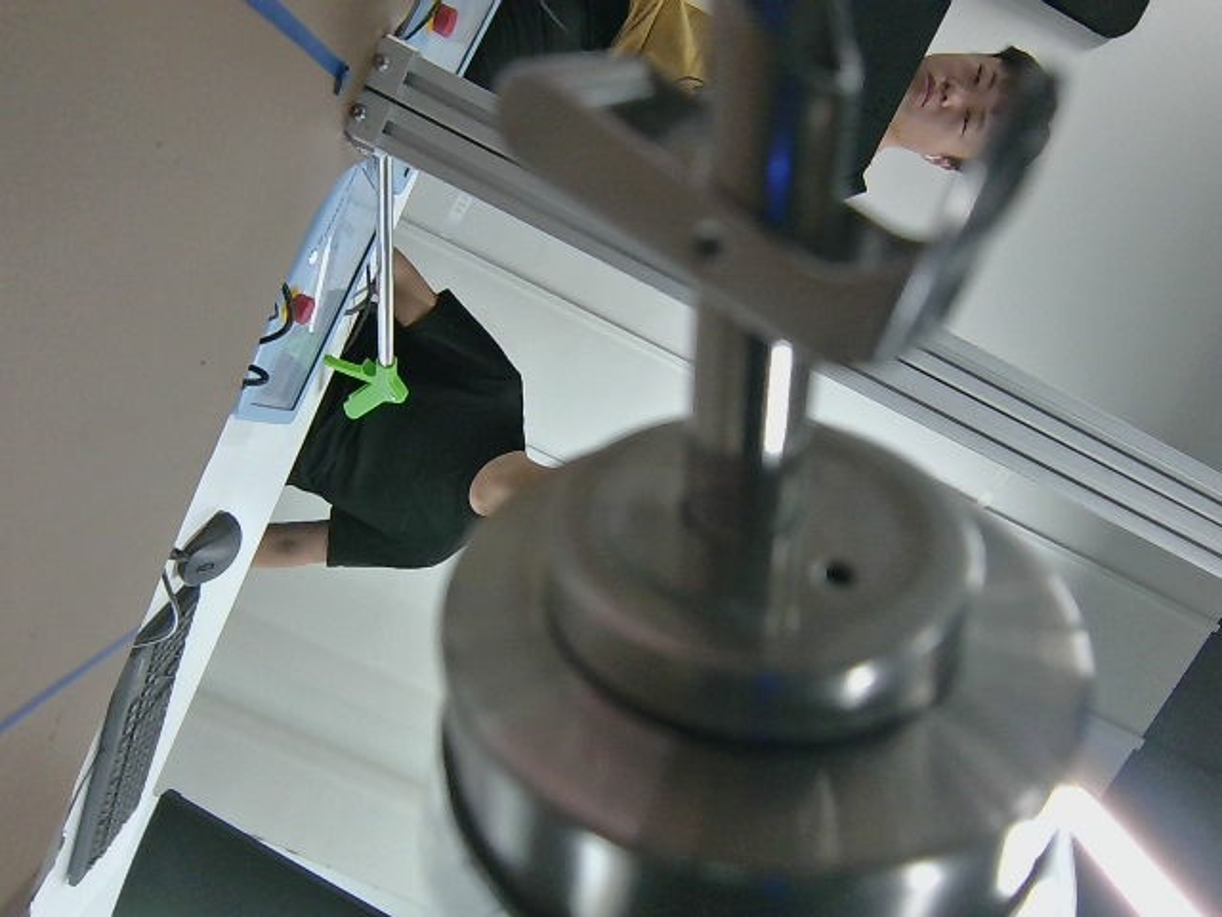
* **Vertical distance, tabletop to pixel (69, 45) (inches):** 0
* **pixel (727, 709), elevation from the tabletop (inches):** 9
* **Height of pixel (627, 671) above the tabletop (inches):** 8
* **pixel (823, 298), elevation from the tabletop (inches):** 8
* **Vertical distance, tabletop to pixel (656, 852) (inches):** 9
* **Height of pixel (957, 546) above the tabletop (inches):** 10
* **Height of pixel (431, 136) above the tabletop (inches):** 2
